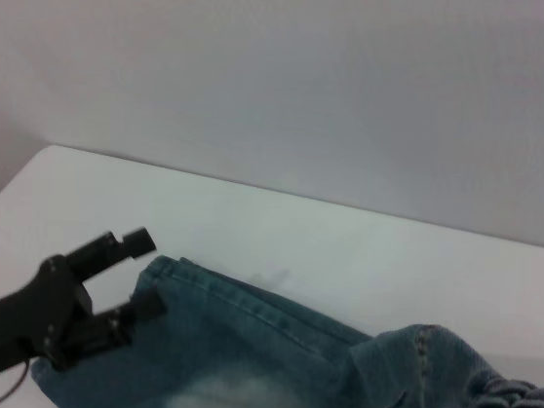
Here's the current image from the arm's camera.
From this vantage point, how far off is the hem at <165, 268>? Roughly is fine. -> 59 cm
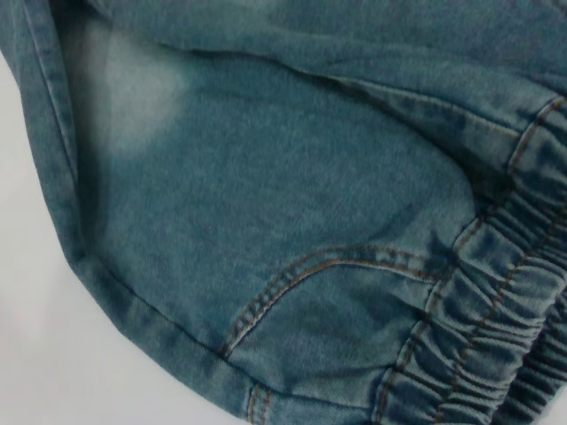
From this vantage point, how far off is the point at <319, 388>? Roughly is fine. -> 25 cm
